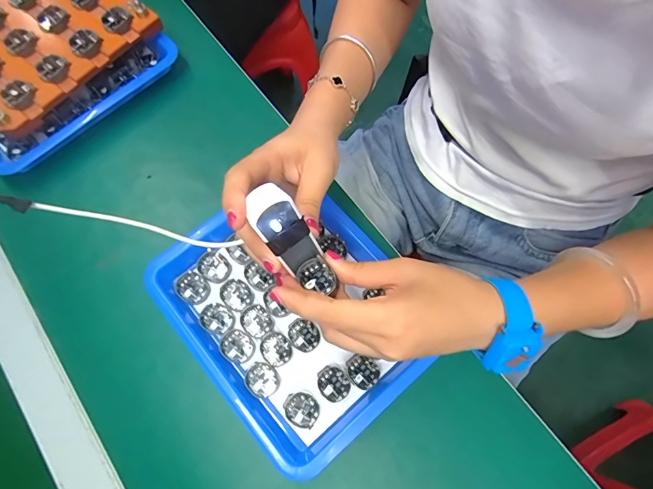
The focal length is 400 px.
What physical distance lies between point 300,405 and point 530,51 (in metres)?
0.293

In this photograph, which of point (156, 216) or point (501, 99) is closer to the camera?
point (501, 99)

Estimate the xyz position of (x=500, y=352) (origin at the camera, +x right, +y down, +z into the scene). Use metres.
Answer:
(0.110, 0.069, 0.254)

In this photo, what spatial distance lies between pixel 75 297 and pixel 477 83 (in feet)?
1.239

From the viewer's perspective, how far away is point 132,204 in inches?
15.11

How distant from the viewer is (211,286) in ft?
1.172

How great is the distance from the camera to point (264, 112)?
430mm

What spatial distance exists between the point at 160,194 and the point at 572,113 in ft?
1.127

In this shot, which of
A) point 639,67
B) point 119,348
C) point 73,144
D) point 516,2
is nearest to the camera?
point 639,67

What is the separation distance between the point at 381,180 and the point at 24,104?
0.370m

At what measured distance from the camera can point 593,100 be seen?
22.5 cm

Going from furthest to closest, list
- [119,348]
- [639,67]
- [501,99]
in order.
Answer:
[119,348]
[501,99]
[639,67]

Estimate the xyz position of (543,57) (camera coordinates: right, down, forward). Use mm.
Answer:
(124, -107, 232)

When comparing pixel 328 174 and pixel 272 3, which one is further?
pixel 272 3

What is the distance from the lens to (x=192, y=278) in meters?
0.355

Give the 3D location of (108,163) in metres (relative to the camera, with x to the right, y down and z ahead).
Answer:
(-0.221, -0.082, 0.408)

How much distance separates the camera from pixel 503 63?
25.6 cm

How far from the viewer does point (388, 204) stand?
1.651ft

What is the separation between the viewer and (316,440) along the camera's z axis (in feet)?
1.048

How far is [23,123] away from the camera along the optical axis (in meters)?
0.368

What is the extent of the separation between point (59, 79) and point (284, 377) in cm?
35.1

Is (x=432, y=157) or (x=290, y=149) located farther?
(x=432, y=157)

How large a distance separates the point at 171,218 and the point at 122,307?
3.61 inches
